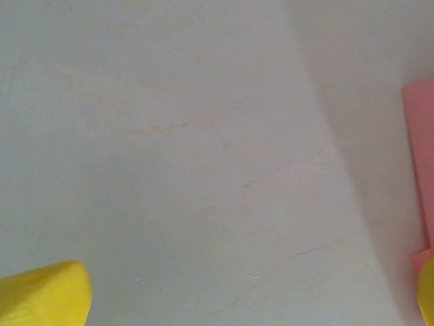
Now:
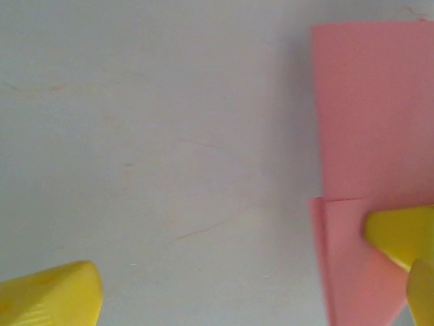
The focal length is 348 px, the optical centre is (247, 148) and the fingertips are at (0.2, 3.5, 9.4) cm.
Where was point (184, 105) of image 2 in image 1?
[294, 129]
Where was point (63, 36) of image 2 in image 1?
[188, 83]
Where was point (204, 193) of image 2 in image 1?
[319, 210]
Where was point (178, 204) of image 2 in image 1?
[295, 221]
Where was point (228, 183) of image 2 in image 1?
[343, 200]
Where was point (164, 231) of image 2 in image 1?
[283, 247]
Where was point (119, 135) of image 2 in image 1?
[237, 160]
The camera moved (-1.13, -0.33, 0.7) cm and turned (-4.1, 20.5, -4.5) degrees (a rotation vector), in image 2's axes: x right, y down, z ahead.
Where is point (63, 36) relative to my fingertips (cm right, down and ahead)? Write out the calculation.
Same point in image 1: (188, 83)
Lens distortion: too large to triangulate
Estimated depth ≈ 13.6 cm
Right of the camera = (x - centre x) × depth / focal length = (63 - 247) × 13.6 / 348 = -7.2 cm
Down from the camera = (y - centre y) × depth / focal length = (36 - 148) × 13.6 / 348 = -4.4 cm
From the fingertips = (right, down, depth) - fingertips = (-7.2, -4.4, 13.6) - (0.2, 3.5, 9.4) = (-7.4, -7.9, 4.2) cm
If I closed now, would that point be between the fingertips? no
